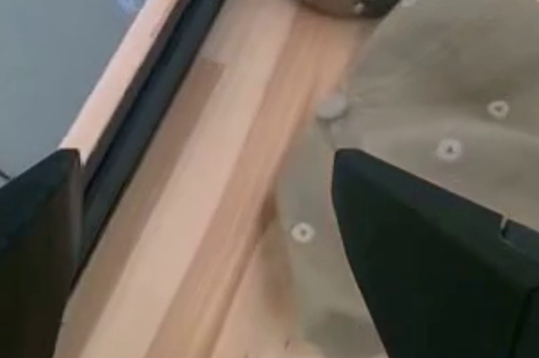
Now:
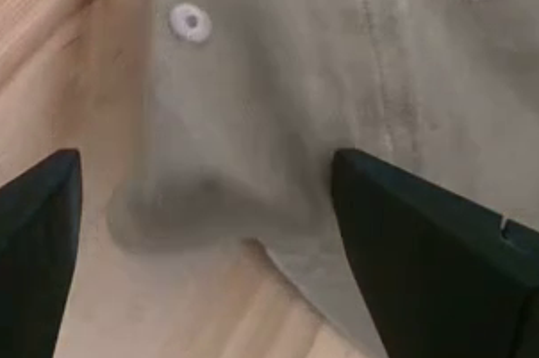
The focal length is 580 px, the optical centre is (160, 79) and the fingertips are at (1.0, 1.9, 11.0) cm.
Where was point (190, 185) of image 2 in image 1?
[323, 318]
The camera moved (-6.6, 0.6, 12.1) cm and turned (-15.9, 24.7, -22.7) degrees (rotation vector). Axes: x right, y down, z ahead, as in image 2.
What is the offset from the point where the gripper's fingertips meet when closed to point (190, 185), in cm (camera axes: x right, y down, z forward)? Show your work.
Match in image 1: (323, 318)
Lens distortion: small
With the camera's turn undone = (323, 318) rotated by (15.9, -24.7, 22.7) degrees = (3, 140)
Shift in x = 3 − 190 = -187 px
Pixels from centre = 3 − 160 = -157 px
Depth = (focal length × move right − pixels from centre × move ahead) ÷ shift = (580 × (-6.6) − (-157) × 12.1) ÷ (-187) = (-3828 − (-1899.7)) ÷ (-187) = -1928.3 ÷ (-187) = 10.3 cm
Right of the camera = (x − centre x) × depth ÷ focal length = (190 − 160) × 10.3 ÷ 580 = 0.5 cm
Down from the camera = (y − centre y) × depth ÷ focal length = (185 − 79) × 10.3 ÷ 580 = 1.9 cm
From the fingertips = (right, down, depth) − fingertips = (0.5, 1.9, 10.3) − (1.0, 1.9, 11.0) = (-0.5, 0.0, -0.7) cm
Between the fingers? yes
